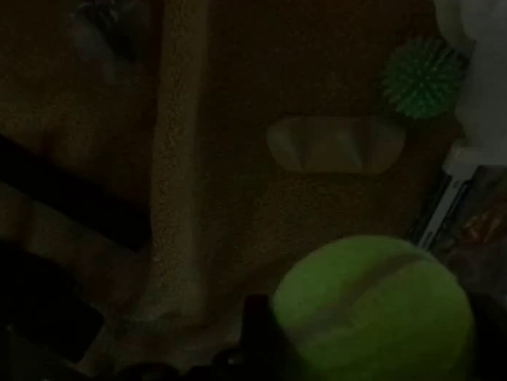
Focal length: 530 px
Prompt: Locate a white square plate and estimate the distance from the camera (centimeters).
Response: no white square plate visible

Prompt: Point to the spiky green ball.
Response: (424, 78)

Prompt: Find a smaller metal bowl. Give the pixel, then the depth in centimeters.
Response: not in the image

